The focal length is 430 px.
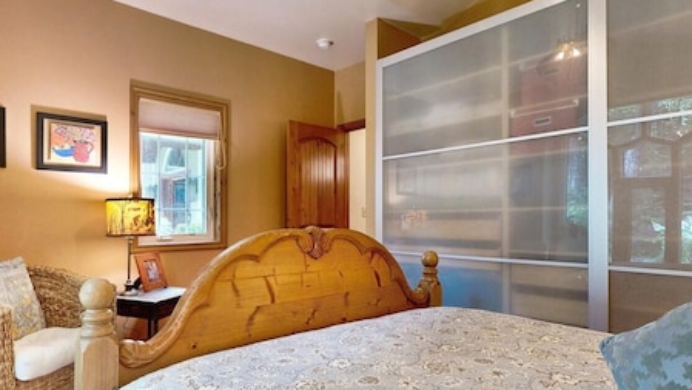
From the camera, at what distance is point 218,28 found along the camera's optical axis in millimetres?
3596

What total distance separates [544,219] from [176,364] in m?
2.15

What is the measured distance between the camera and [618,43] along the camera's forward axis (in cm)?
235

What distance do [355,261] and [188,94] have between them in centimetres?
238

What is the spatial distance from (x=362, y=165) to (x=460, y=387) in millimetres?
4321

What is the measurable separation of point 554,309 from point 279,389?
2.07 meters

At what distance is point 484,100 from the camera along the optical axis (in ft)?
9.39

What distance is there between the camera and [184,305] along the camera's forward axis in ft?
4.07

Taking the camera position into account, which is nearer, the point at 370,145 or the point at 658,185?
the point at 658,185

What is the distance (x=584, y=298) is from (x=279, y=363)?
1906mm

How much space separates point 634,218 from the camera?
2.24 meters

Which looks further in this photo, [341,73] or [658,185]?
[341,73]

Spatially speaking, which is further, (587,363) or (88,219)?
(88,219)

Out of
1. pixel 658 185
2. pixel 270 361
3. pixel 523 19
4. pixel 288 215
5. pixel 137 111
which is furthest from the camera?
pixel 288 215

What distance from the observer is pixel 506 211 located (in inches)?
107

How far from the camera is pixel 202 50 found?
3594mm

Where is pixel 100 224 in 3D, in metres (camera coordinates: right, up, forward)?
(-1.78, -0.21, 2.96)

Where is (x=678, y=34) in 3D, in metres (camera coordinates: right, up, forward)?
(1.49, 0.72, 2.19)

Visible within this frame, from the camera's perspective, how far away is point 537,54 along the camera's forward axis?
266cm

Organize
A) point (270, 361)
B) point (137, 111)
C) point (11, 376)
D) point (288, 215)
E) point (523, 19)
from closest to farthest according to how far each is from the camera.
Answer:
point (270, 361), point (11, 376), point (523, 19), point (137, 111), point (288, 215)

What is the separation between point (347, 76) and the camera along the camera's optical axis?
4516mm

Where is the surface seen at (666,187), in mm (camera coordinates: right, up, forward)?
(1454, 28, 2164)

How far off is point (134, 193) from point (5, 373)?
1646 mm
